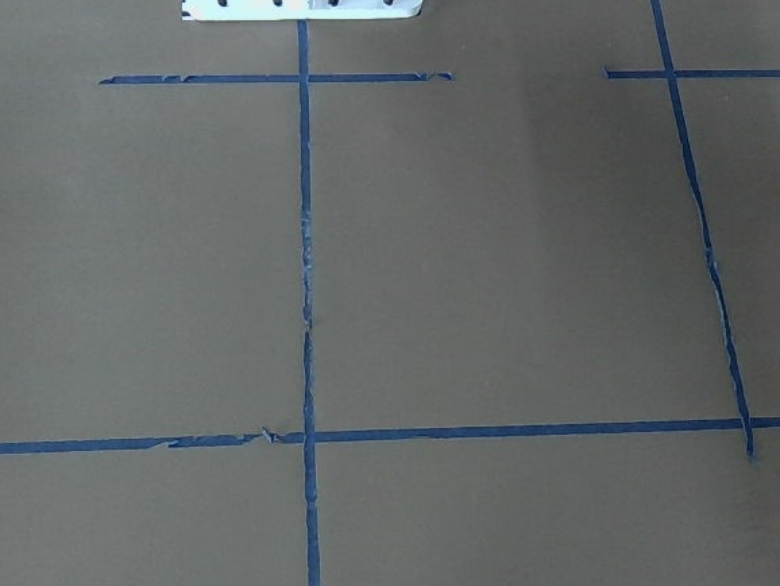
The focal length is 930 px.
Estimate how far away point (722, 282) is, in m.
0.920
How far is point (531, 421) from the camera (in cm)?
84.9
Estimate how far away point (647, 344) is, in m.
0.886
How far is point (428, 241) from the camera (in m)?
0.925
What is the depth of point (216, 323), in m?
0.876
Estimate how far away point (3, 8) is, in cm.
102.1
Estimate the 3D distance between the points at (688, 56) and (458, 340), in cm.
44.2
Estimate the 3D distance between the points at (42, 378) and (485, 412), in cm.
40.4
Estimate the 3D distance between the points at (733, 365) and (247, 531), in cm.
47.8
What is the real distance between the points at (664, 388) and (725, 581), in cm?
17.8
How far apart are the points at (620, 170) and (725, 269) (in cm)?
14.7
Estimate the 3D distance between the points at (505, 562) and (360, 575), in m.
0.124
